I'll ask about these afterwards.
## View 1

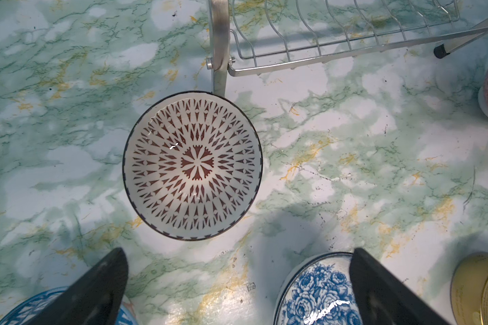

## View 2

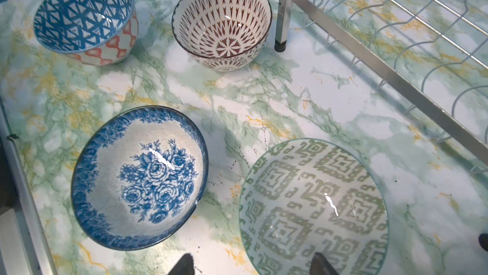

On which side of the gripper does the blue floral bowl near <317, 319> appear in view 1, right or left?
Right.

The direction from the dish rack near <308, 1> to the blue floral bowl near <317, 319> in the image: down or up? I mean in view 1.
Down.

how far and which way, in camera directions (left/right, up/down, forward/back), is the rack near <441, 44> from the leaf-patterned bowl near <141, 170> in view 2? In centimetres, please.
39.6 centimetres to the right / 16.3 centimetres up / 6.8 centimetres forward.

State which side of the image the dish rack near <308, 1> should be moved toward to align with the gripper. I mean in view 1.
Left.

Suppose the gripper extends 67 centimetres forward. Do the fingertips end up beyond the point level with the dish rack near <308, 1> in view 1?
Yep.

